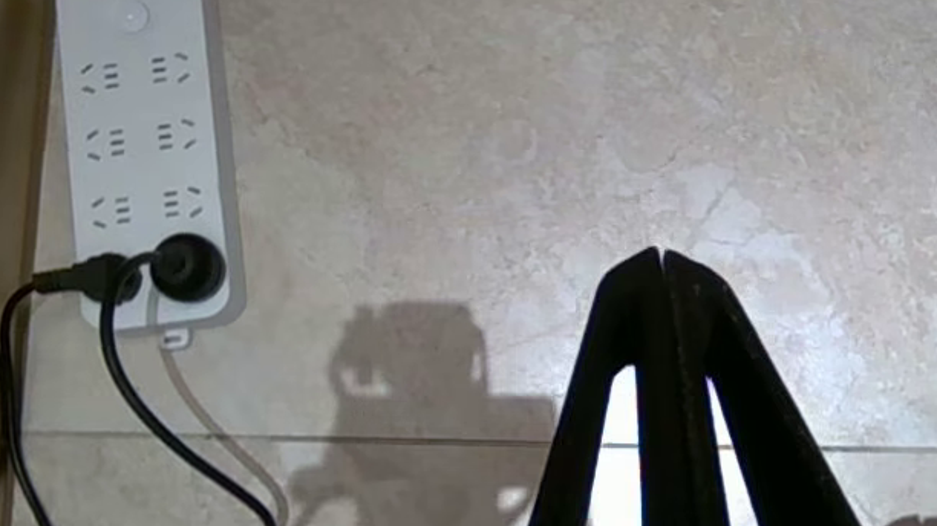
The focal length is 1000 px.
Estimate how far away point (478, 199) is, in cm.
63.2
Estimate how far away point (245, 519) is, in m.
0.606
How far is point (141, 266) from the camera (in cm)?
57.4
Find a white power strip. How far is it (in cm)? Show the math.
Position in the image: (150, 162)
Endpoints: (68, 152), (228, 138)
Apparent size = √((228 − 68)² + (152 − 138)²) = 161 px
Real size ≈ 9.4 cm
Distance = focal length × real size ÷ apparent size = 1000 × 9.4 ÷ 161 = 58.4 cm
